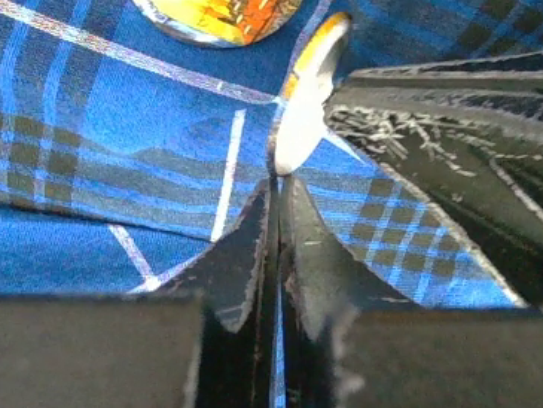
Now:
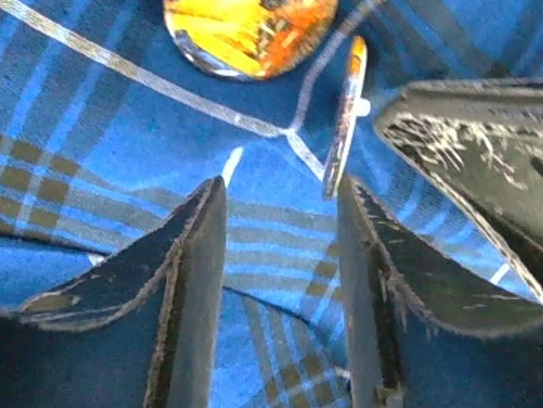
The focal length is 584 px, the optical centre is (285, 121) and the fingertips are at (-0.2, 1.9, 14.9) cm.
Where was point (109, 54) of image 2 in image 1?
[77, 31]
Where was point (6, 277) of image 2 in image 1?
[31, 249]
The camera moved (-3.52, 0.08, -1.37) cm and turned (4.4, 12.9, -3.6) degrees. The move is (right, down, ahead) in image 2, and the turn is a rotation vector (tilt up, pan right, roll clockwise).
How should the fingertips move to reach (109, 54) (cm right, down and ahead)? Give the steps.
Match in image 1: (77, 31)
Lens distortion: small
Corrected for the turn = (77, 31) rotated by (-4.4, -12.9, 3.6) degrees = (-78, 50)
Disparity in x = -78 - 109 = -187 px
Pixels from centre = -78 - 285 = -363 px
Depth = (focal length * move right - pixels from centre * move ahead) / disparity = (584 * (-3.52) - (-363) * (-1.37)) / (-187) = (-2055.68 - 497.31) / (-187) = -2552.99 / (-187) = 13.7 cm
Right of the camera = (x - centre x) * depth / focal length = (109 - 285) * 13.7 / 584 = -4.1 cm
Down from the camera = (y - centre y) * depth / focal length = (54 - 121) * 13.7 / 584 = -1.6 cm
Offset = (right, down, depth) - fingertips = (-4.1, -1.6, 13.7) - (-0.2, 1.9, 14.9) = (-3.9, -3.5, -1.2) cm
Is that point where the fingertips would close? no
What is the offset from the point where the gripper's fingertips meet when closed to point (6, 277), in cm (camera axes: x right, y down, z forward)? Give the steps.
Match in image 1: (31, 249)
Lens distortion: small
Corrected for the turn = (31, 249) rotated by (-4.4, -12.9, 3.6) degrees = (-164, 295)
Disparity in x = -164 - 6 = -170 px
Pixels from centre = -164 - 285 = -449 px
Depth = (focal length * move right - pixels from centre * move ahead) / disparity = (584 * (-3.52) - (-449) * (-1.37)) / (-170) = (-2055.68 - 615.13) / (-170) = -2670.81 / (-170) = 15.7 cm
Right of the camera = (x - centre x) * depth / focal length = (6 - 285) * 15.7 / 584 = -7.5 cm
Down from the camera = (y - centre y) * depth / focal length = (277 - 121) * 15.7 / 584 = 4.2 cm
Offset = (right, down, depth) - fingertips = (-7.5, 4.2, 15.7) - (-0.2, 1.9, 14.9) = (-7.3, 2.3, 0.8) cm
Is that point where the fingertips would close? no
